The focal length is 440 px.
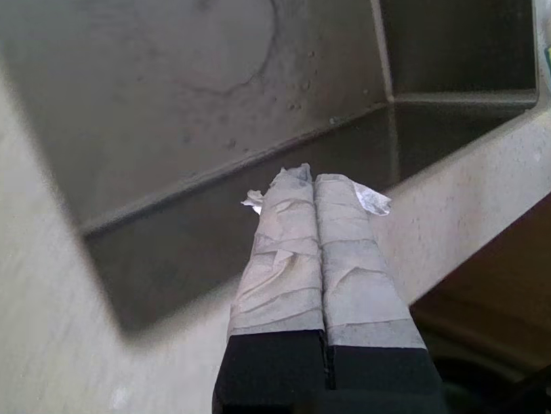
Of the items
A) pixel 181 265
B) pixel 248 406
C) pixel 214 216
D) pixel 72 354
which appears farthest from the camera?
pixel 214 216

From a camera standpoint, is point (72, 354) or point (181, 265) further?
point (181, 265)

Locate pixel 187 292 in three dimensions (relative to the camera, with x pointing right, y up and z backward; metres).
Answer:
(-0.058, -0.056, -0.290)

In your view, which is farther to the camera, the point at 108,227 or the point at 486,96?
the point at 486,96

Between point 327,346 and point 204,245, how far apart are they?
0.28 m

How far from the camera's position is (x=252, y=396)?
70 millimetres

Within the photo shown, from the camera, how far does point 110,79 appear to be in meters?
0.42

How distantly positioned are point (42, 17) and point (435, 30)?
0.45 metres

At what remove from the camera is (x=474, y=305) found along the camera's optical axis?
1570 millimetres

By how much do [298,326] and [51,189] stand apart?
17.0cm

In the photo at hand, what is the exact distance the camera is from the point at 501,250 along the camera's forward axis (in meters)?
1.44

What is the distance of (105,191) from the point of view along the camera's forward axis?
0.43 metres

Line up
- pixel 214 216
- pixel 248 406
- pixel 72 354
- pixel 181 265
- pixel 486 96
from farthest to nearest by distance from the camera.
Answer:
pixel 486 96 > pixel 214 216 > pixel 181 265 > pixel 72 354 > pixel 248 406

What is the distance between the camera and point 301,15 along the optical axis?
546 millimetres

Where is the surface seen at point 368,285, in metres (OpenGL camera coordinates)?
(0.019, -0.016, -0.089)

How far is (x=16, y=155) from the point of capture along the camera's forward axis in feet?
0.64

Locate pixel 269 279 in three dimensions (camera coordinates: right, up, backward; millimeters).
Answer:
(-1, -14, -89)

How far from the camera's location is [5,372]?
20.3 cm

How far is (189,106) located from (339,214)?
15.95 inches

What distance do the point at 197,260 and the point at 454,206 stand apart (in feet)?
0.78

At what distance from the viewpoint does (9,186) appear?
19.5 cm

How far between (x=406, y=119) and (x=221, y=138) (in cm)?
23.4

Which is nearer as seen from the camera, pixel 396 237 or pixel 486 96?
pixel 396 237
